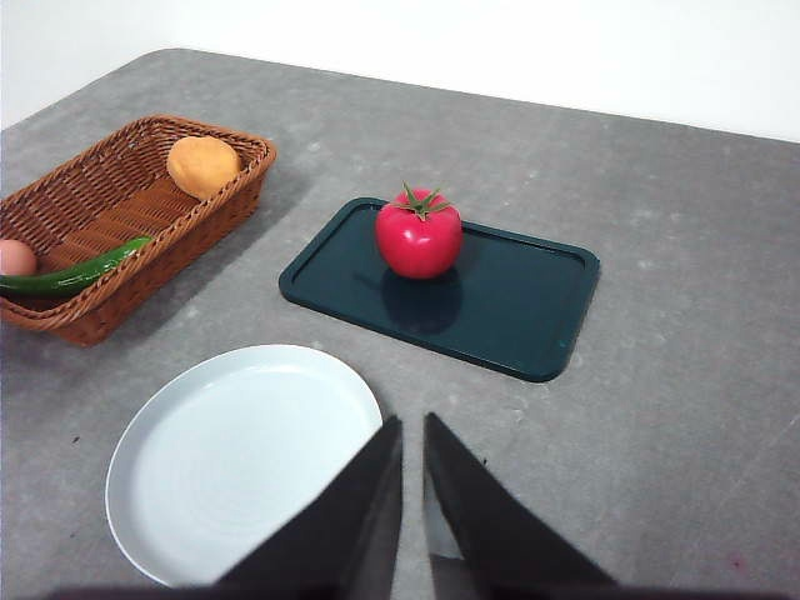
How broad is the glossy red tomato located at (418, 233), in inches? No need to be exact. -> Around 3 in
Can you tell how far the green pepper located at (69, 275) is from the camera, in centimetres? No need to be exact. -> Around 49 cm
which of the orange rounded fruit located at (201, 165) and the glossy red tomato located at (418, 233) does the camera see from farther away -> The orange rounded fruit
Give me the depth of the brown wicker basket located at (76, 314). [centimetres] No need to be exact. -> Around 43 cm
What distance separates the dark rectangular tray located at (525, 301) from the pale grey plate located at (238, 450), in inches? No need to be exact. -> Around 10 in
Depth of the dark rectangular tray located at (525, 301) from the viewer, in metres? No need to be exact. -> Around 0.49 m
